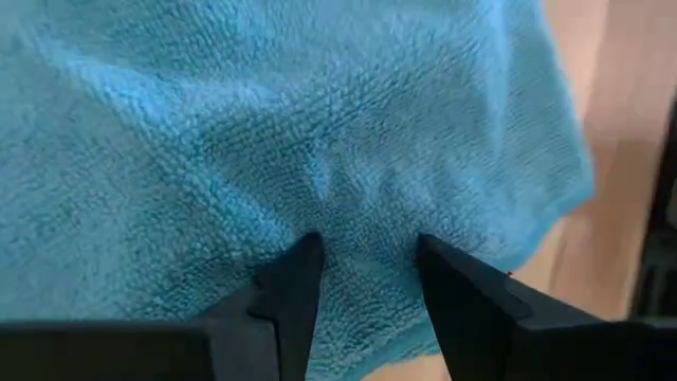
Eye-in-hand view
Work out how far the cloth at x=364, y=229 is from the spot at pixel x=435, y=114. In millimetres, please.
about 44 mm
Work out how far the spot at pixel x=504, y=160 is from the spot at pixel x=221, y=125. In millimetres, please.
about 97 mm
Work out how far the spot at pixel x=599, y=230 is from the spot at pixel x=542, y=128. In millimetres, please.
about 62 mm
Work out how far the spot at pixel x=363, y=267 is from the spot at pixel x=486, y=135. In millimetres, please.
about 62 mm
